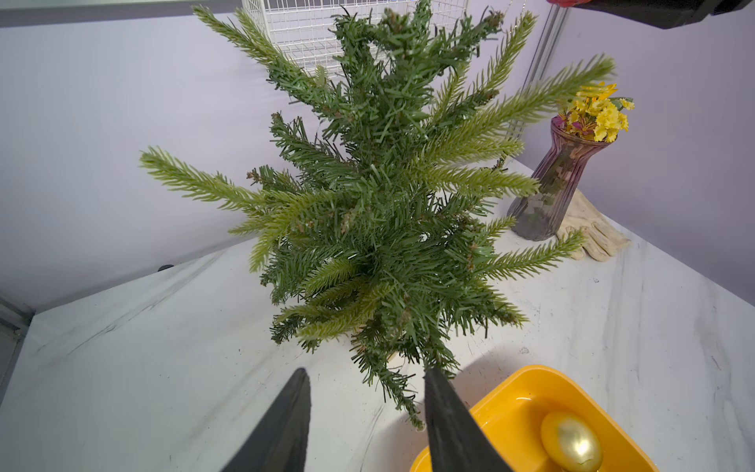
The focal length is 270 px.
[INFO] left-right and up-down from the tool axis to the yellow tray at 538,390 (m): right by 0.220 and down by 0.244
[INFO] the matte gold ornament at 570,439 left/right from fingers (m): right by 0.221
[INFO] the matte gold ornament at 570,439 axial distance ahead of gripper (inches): 4.0
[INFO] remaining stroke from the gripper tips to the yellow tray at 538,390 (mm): 160
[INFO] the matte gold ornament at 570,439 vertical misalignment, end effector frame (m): down by 0.238
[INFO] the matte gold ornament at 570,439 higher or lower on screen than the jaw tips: lower
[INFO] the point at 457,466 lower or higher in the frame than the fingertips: lower
